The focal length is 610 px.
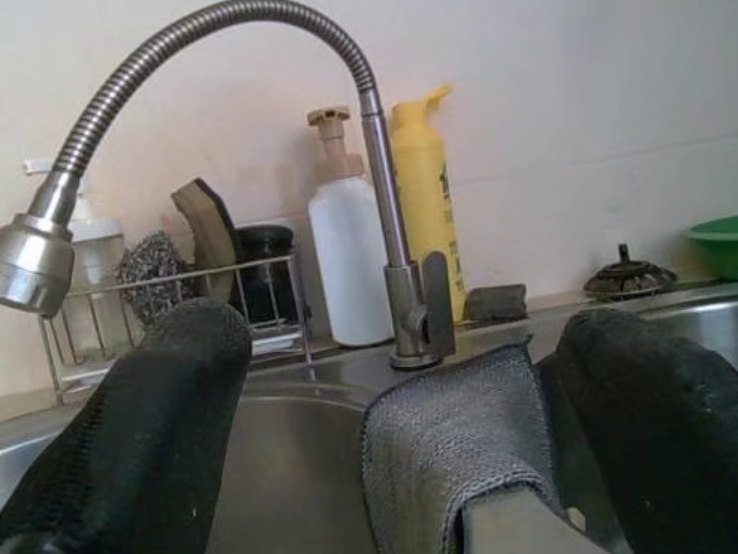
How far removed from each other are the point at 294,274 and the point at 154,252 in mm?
108

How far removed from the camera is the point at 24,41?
1.656 feet

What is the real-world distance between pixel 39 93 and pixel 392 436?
0.42 m

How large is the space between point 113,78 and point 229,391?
277 mm

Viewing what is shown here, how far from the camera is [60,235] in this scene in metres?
0.29

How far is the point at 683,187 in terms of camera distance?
557 mm

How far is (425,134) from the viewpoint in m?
0.50

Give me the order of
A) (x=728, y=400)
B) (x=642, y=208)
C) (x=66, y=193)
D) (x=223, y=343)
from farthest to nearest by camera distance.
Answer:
1. (x=642, y=208)
2. (x=66, y=193)
3. (x=223, y=343)
4. (x=728, y=400)

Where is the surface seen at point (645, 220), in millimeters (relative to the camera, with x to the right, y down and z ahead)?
(255, -52, 558)

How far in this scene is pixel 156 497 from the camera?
0.06 metres

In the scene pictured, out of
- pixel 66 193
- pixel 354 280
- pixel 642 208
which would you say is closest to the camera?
pixel 66 193

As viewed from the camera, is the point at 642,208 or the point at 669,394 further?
the point at 642,208

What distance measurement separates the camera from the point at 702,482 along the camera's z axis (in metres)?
0.07

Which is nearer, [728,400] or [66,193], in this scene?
[728,400]

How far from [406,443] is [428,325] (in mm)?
93

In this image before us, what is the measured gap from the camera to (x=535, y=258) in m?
0.55

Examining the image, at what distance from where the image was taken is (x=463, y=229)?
1.782 ft

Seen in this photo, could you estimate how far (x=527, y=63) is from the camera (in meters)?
0.53

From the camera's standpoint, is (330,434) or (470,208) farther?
(470,208)

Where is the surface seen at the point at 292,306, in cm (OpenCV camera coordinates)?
(-6.1, 2.3, 48.8)

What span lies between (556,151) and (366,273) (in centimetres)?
21.2

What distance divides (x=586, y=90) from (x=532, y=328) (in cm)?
22.6

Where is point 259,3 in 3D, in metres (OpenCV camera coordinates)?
(-0.065, -0.163, 0.358)
